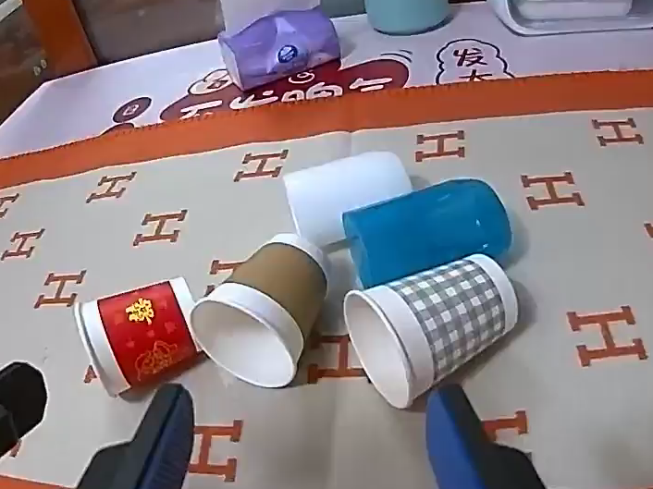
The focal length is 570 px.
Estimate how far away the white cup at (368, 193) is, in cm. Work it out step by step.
Physical size ≈ 9.0 cm
Opposite edges: (291, 214), (410, 182)
Size in the image = √((410 - 291)² + (214 - 182)²) = 123 px
Distance = focal length × physical size / size in the image = 570 × 9.0 / 123 = 41.7 cm
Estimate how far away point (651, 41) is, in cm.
58.2
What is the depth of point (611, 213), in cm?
39.8
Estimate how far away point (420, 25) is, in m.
0.70
